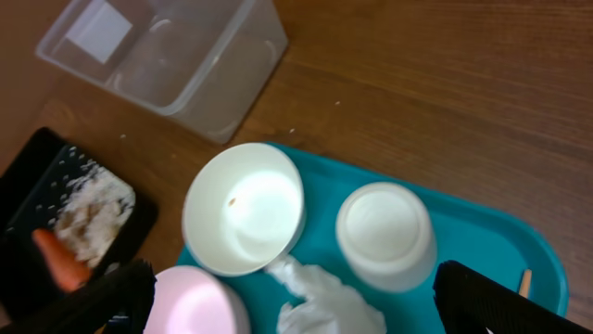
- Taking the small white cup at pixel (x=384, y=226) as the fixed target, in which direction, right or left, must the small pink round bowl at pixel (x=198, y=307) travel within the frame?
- Right
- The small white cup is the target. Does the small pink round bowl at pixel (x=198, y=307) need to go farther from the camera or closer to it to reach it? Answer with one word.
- Closer
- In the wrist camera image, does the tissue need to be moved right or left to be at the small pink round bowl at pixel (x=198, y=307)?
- Left
